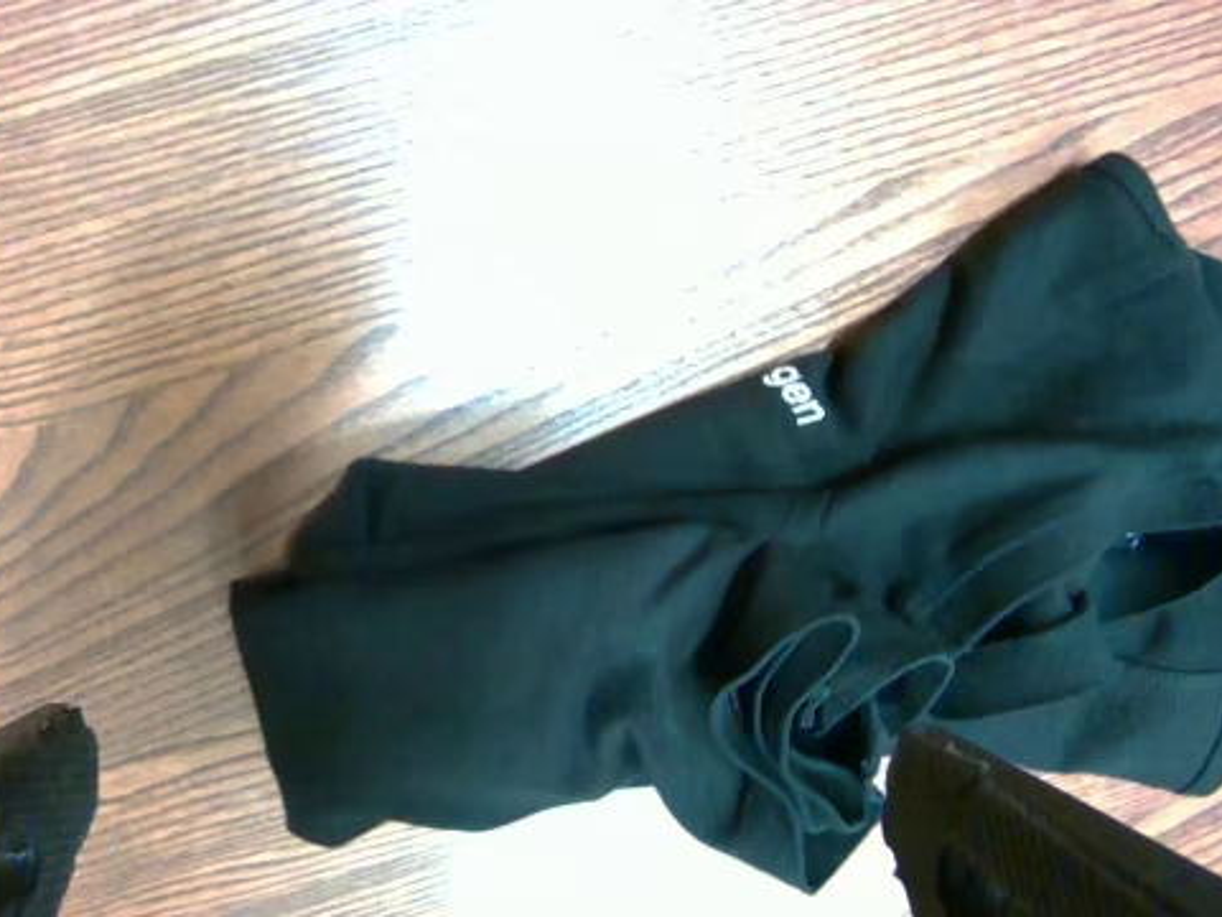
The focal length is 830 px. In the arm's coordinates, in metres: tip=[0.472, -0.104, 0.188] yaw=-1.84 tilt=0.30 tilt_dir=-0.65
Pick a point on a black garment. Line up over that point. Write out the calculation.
Black garment: at (948, 531)
Spot straight below the gripper: (428, 461)
Gap right in the image ≈ 0.177 m
Gap up in the image ≈ -0.023 m
Image right, in the arm's axes = (cos(yaw), sin(yaw)) = (cos(-1.84), sin(-1.84)) = (-0.266, -0.964)
Image up, in the arm's axes = (-sin(yaw), cos(yaw)) = (0.964, -0.266)
Move = gap right · image right + gap up · image up = 0.177 · (-0.266, -0.964) + (-0.023) · (0.964, -0.266) = (-0.069, -0.165) m
Goal = tip + move = (0.472, -0.104) + (-0.069, -0.165) = (0.403, -0.269) m
Distance to move = √((-0.069)² + (-0.165)²) = 0.179 m
Lined up before the move (within 0.02 m)? 0.179 ≥ 0.02, so no
